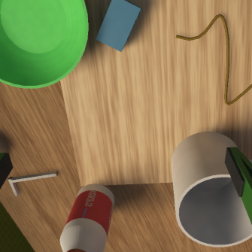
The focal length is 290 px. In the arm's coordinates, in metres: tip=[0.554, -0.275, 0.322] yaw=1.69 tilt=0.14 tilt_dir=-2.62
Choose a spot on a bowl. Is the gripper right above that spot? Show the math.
Bowl: pixel (21, 28)
Spot straight below the gripper: (143, 54)
Gap right in the picture ≈ -0.135 m
Gap up in the picture ≈ 0.031 m
Picture right, in the arm's axes = (cos(yaw), sin(yaw)) = (cos(1.69), sin(1.69)) = (-0.119, 0.993)
Picture up, in the arm's axes = (-sin(yaw), cos(yaw)) = (-0.993, -0.119)
Move = gap right · picture right + gap up · picture up = -0.135 · (-0.119, 0.993) + 0.031 · (-0.993, -0.119) = (-0.015, -0.138) m
Target = tip + move = (0.554, -0.275) + (-0.015, -0.138) = (0.539, -0.413) m
Length of the move = √((-0.015)² + (-0.138)²) = 0.139 m
Lined up (within 0.02 m)? 0.139 ≥ 0.02, so no
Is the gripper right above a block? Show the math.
Block: pixel (118, 22)
Spot straight below the gripper: (143, 54)
Gap right in the picture ≈ -0.024 m
Gap up in the picture ≈ 0.036 m
Picture right, in the arm's axes = (cos(yaw), sin(yaw)) = (cos(1.69), sin(1.69)) = (-0.119, 0.993)
Picture up, in the arm's axes = (-sin(yaw), cos(yaw)) = (-0.993, -0.119)
Move = gap right · picture right + gap up · picture up = -0.024 · (-0.119, 0.993) + 0.036 · (-0.993, -0.119) = (-0.033, -0.028) m
Target = tip + move = (0.554, -0.275) + (-0.033, -0.028) = (0.521, -0.303) m
Length of the move = √((-0.033)² + (-0.028)²) = 0.043 m
Lined up (within 0.02 m)? 0.043 ≥ 0.02, so no
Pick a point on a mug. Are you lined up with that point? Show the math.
Mug: pixel (213, 198)
Spot straight below the gripper: (143, 54)
Gap right in the picture ≈ 0.086 m
Gap up in the picture ≈ -0.182 m
Picture right, in the arm's axes = (cos(yaw), sin(yaw)) = (cos(1.69), sin(1.69)) = (-0.119, 0.993)
Picture up, in the arm's axes = (-sin(yaw), cos(yaw)) = (-0.993, -0.119)
Move = gap right · picture right + gap up · picture up = 0.086 · (-0.119, 0.993) + (-0.182) · (-0.993, -0.119) = (0.170, 0.107) m
Target = tip + move = (0.554, -0.275) + (0.170, 0.107) = (0.724, -0.168) m
Length of the move = √(0.170² + 0.107²) = 0.201 m
Lined up (within 0.02 m)? 0.201 ≥ 0.02, so no
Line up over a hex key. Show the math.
Hex key: pixel (27, 178)
Spot straight below the gripper: (143, 54)
Gap right in the picture ≈ -0.163 m
Gap up in the picture ≈ -0.164 m
Picture right, in the arm's axes = (cos(yaw), sin(yaw)) = (cos(1.69), sin(1.69)) = (-0.119, 0.993)
Picture up, in the arm's axes = (-sin(yaw), cos(yaw)) = (-0.993, -0.119)
Move = gap right · picture right + gap up · picture up = -0.163 · (-0.119, 0.993) + (-0.164) · (-0.993, -0.119) = (0.182, -0.142) m
Target = tip + move = (0.554, -0.275) + (0.182, -0.142) = (0.736, -0.417) m
Length of the move = √(0.182² + (-0.142)²) = 0.231 m
Lined up before moving (within 0.02 m)? 0.231 ≥ 0.02, so no
